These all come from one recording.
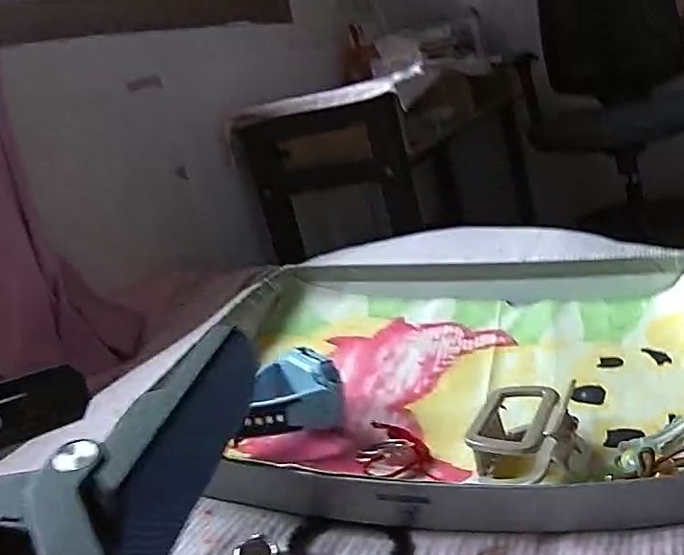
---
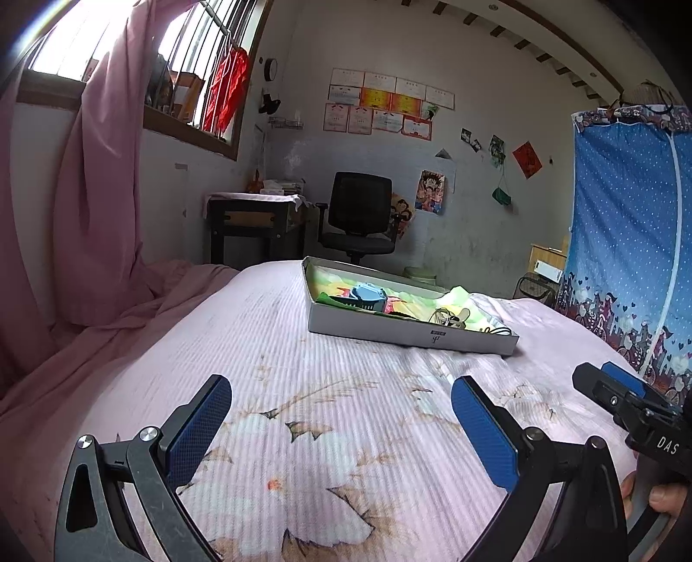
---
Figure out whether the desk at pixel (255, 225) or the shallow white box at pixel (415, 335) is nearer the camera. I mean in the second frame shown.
The shallow white box
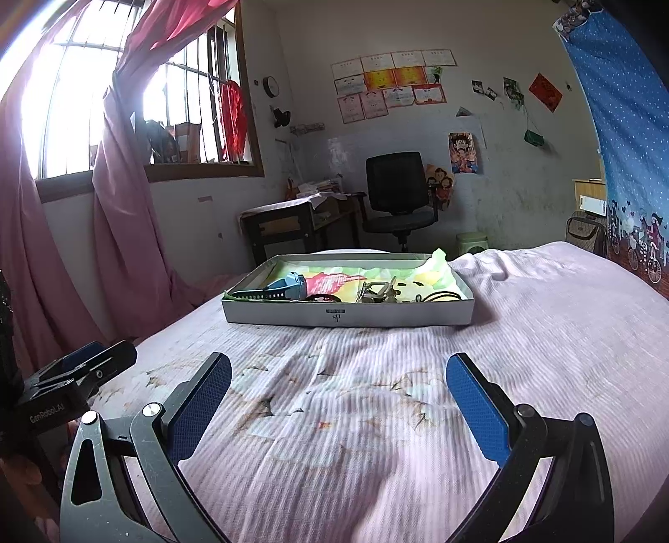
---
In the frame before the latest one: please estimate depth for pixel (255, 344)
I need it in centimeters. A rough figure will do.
About 25 cm
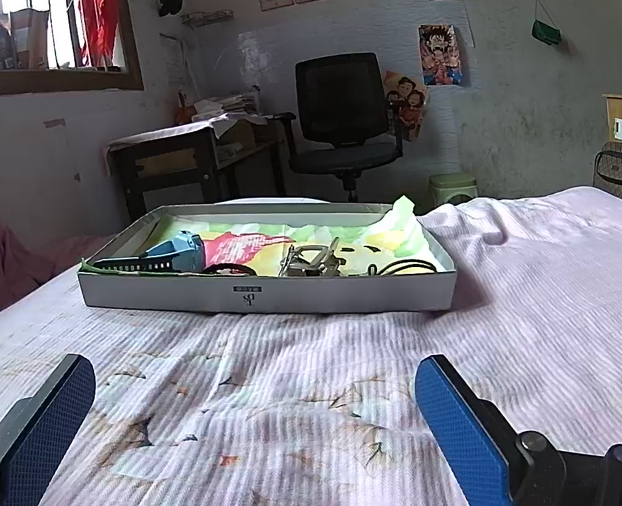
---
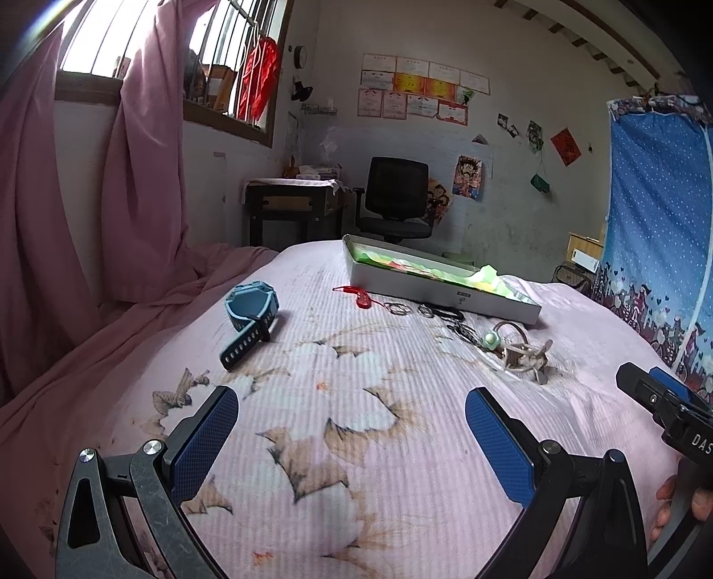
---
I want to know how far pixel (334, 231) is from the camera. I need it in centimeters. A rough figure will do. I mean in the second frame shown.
About 205 cm
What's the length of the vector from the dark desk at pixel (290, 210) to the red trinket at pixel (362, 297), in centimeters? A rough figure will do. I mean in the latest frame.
About 97 cm
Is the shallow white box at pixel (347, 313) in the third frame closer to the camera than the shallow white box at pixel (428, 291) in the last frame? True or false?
True
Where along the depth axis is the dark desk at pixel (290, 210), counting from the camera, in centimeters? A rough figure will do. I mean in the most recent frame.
About 115 cm
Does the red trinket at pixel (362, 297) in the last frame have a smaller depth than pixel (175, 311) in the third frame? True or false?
True
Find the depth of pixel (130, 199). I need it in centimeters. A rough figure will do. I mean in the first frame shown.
About 101 cm
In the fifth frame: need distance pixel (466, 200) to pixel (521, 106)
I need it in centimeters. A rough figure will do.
About 119 cm
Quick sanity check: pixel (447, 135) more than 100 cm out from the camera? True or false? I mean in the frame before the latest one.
True
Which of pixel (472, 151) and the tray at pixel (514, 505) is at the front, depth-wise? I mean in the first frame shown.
The tray at pixel (514, 505)
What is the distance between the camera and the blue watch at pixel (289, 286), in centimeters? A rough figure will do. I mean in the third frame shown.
About 37 cm
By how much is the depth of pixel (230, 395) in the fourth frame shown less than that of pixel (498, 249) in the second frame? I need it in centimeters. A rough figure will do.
207 cm
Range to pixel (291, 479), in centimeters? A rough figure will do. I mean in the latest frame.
About 13 cm
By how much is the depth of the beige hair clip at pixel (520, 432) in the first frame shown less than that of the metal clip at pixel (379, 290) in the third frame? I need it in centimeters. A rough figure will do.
8 cm
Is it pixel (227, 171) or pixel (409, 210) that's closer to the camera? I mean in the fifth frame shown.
Pixel (227, 171)
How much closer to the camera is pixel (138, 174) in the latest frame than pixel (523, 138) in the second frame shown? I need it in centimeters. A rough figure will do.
149 cm
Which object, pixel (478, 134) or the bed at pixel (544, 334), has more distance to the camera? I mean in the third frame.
Pixel (478, 134)
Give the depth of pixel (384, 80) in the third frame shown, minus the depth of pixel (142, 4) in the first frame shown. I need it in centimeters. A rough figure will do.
70 cm
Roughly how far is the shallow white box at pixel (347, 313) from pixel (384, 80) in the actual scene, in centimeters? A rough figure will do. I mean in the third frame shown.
About 234 cm
